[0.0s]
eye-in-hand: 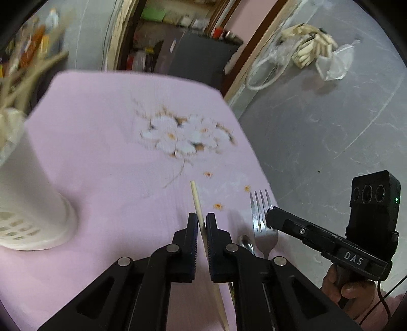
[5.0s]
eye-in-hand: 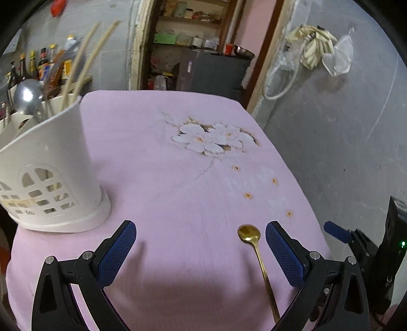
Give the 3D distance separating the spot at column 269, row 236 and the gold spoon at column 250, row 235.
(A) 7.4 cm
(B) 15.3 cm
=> (A)
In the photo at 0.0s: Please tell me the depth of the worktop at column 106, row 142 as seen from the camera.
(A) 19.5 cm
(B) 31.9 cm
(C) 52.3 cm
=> (A)
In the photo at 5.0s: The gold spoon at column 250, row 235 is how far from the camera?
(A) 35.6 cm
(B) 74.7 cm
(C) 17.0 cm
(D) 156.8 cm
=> (C)
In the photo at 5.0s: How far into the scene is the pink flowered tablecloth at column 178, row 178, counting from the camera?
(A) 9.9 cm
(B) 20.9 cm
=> (B)
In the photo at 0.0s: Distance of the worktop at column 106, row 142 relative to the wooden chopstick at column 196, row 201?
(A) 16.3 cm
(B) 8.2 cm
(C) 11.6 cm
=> (A)
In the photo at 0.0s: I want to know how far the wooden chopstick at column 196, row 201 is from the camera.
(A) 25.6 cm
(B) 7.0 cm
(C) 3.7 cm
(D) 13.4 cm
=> (D)
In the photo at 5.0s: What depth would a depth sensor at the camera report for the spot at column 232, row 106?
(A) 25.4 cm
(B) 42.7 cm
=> (B)
